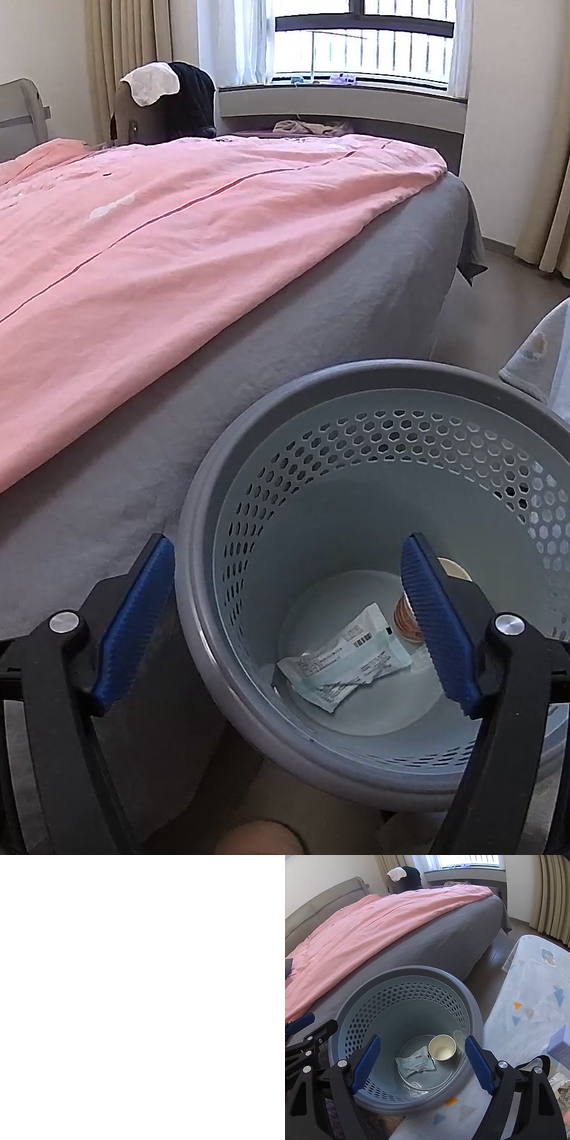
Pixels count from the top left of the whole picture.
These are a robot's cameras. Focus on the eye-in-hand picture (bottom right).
Q1. What's the z-distance of the flat white printed sachet located at 415,1064 from the camera? Roughly is fine. Answer in a sentence.
A1. The camera depth at the flat white printed sachet located at 415,1064 is 360 mm.

Q2. What's the straight distance from the flat white printed sachet located at 415,1064 over to the surface at 365,927? Roughly is fine. Answer in a sentence.
A2. The segment joining the flat white printed sachet located at 415,1064 and the surface at 365,927 has a length of 449 mm.

Q3. Which one is more distant from the lens: the surface at 375,1108 or the surface at 432,1019? Answer in a sentence.
A3. Of the surface at 375,1108 and the surface at 432,1019, the more distant from the viewpoint is the surface at 432,1019.

Q4. Find the depth of the surface at 403,1027. Roughly is fine. Answer in a sentence.
A4. The range from the camera to the surface at 403,1027 is 383 mm.

Q5. Check whether the distance from the camera to the surface at 327,971 exceeds 210 mm.
A5. Yes.

Q6. Estimate the distance from the camera to the surface at 365,927. Roughly is fine. Answer in a sentence.
A6. The distance between the camera and the surface at 365,927 comes out to 352 mm.

